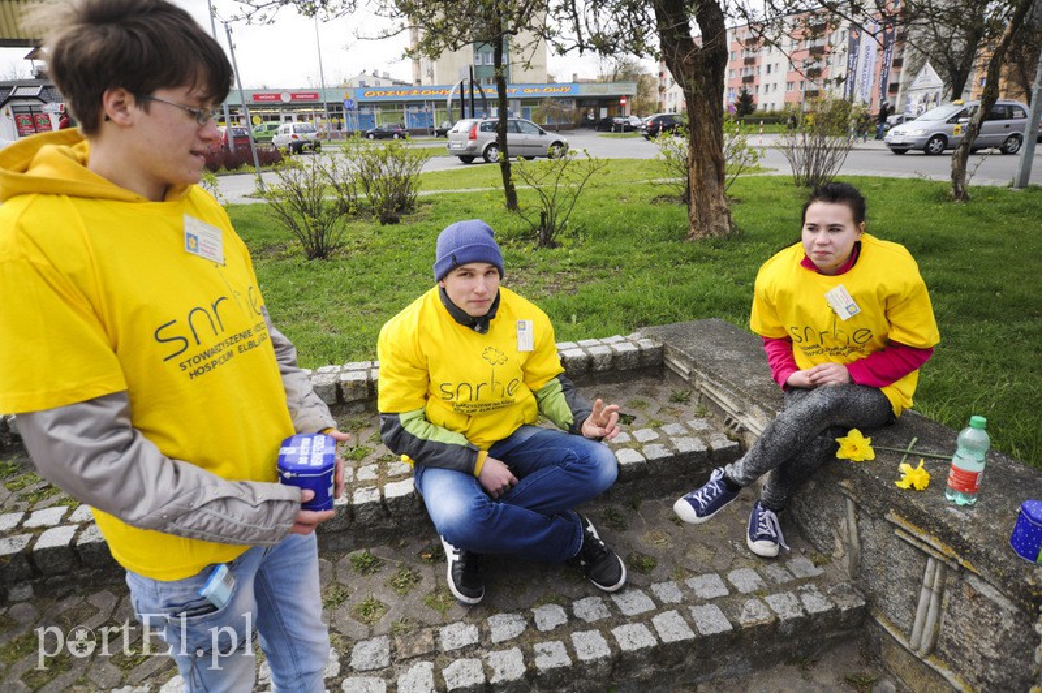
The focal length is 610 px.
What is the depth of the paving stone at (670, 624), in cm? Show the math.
Edges: (664, 611), (680, 641)
True span ≈ 12.5 cm
Span in the image = √((680 − 664)² + (641 − 611)²) = 34 px
Depth = focal length × true span ÷ span in the image = 610 × 12.5 ÷ 34 = 224.3 cm
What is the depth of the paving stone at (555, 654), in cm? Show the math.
Edges: (534, 662), (568, 654)
True span ≈ 12.3 cm
Span in the image = √((568 − 534)² + (662 − 654)²) = 35 px
Depth = focal length × true span ÷ span in the image = 610 × 12.3 ÷ 35 = 214.4 cm
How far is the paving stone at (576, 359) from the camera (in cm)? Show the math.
Edges: (561, 358), (590, 358)
True span ≈ 19.4 cm
Span in the image = 590 − 561 = 29 px
Depth = focal length × true span ÷ span in the image = 610 × 19.4 ÷ 29 = 408.1 cm
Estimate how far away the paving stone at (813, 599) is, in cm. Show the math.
Edges: (802, 586), (823, 612)
True span ≈ 13.4 cm
Span in the image = √((823 − 802)² + (612 − 586)²) = 33 px
Depth = focal length × true span ÷ span in the image = 610 × 13.4 ÷ 33 = 247.7 cm
